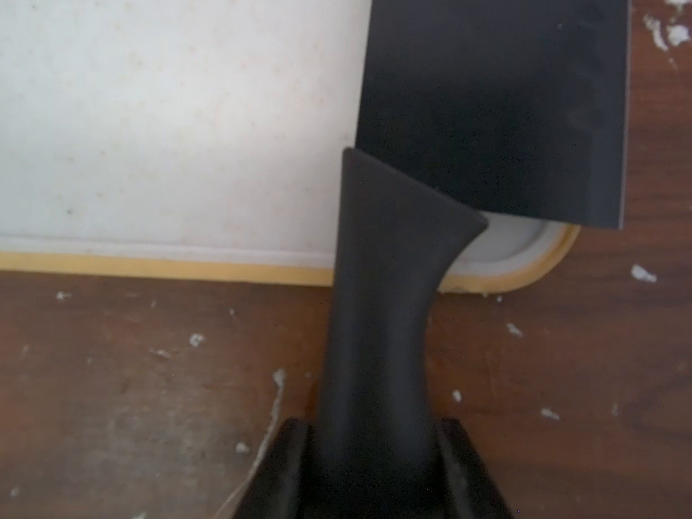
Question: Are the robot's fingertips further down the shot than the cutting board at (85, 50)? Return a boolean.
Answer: True.

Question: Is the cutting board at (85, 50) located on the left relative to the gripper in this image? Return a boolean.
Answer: true

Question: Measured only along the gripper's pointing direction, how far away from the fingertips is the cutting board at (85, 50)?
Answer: Roughly 5.2 cm.

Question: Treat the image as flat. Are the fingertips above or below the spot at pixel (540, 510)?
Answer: Above.

